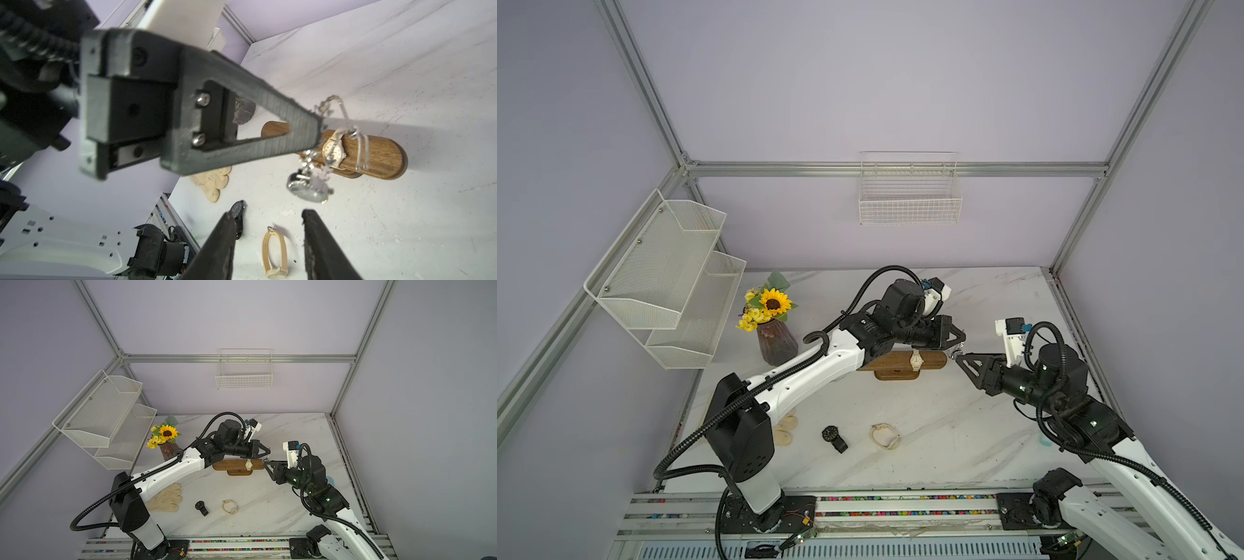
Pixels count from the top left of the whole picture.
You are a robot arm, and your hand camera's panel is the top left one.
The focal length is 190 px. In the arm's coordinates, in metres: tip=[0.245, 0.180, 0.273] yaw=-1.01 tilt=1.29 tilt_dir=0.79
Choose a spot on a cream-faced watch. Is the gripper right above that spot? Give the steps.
Cream-faced watch: pixel (333, 149)
Going straight down, the gripper lands at: (389, 273)
Error right in the image ≈ -0.005 m
Error up in the image ≈ 0.126 m
Image right, in the arm's axes = (cos(yaw), sin(yaw)) = (cos(-1.01), sin(-1.01)) = (0.532, -0.847)
Image up, in the arm's axes = (-sin(yaw), cos(yaw)) = (0.847, 0.532)
Move = error right × image right + error up × image up = -0.005 × (0.532, -0.847) + 0.126 × (0.847, 0.532) = (0.104, 0.071) m
New position = tip + move = (0.245, 0.180) + (0.104, 0.071) = (0.349, 0.251) m
Length of the move = √(0.104² + 0.071²) = 0.126 m
Lined up (within 0.02 m)? 0.126 ≥ 0.02, so no
